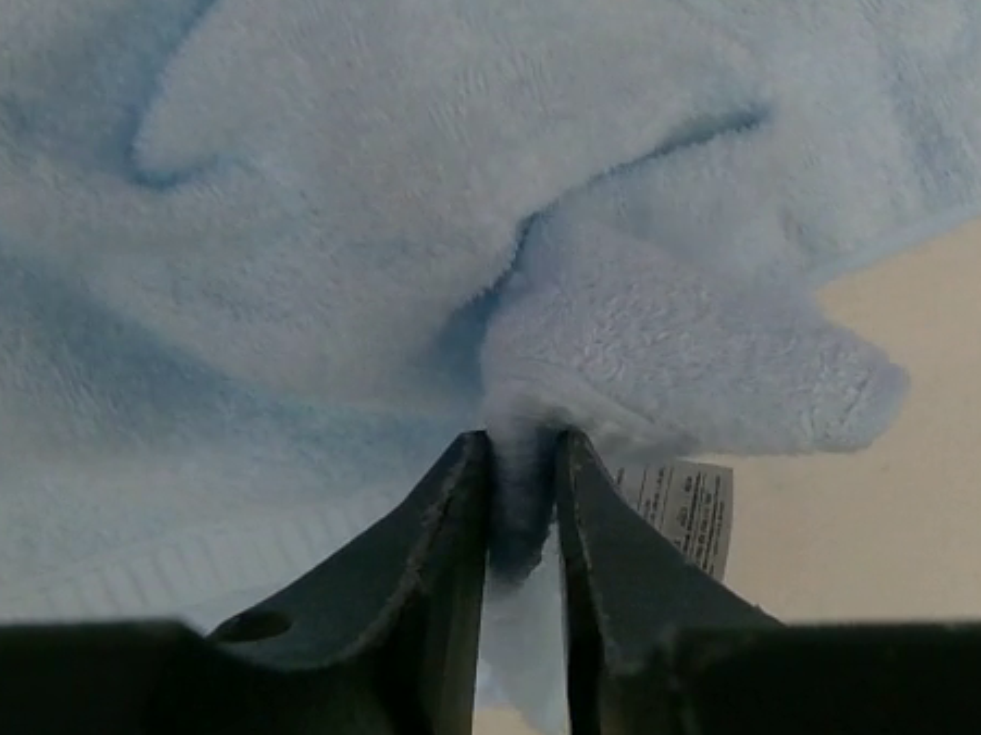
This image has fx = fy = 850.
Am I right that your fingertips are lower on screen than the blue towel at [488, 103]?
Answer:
Yes.
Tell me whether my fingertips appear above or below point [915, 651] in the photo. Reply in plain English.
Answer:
The fingertips appear above point [915, 651] in the photo.
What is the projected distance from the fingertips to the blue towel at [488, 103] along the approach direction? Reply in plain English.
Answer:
Looking down the gripper's axis, the fingertips are behind the blue towel by 2.5 in.
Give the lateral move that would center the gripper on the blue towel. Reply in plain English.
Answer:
The lateral move that lines the hand up with the blue towel is 0.3 in left.
